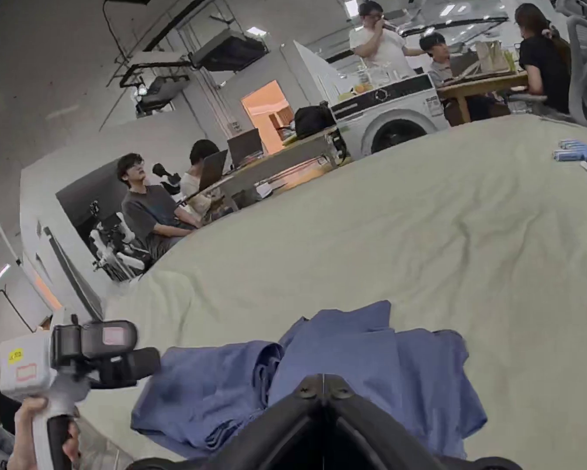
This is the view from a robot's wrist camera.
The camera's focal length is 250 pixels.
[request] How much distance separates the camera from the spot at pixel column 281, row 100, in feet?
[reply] Approximately 19.2 ft.
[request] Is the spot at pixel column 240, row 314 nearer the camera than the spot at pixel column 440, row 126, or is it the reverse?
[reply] The spot at pixel column 240, row 314.
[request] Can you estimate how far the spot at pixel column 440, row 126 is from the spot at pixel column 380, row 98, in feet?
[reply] Approximately 1.2 ft.
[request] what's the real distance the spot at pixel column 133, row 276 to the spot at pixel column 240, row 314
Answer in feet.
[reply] Approximately 11.7 ft.
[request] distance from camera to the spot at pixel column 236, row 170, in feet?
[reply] Approximately 4.9 ft.
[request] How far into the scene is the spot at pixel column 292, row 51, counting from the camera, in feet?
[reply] Approximately 16.9 ft.
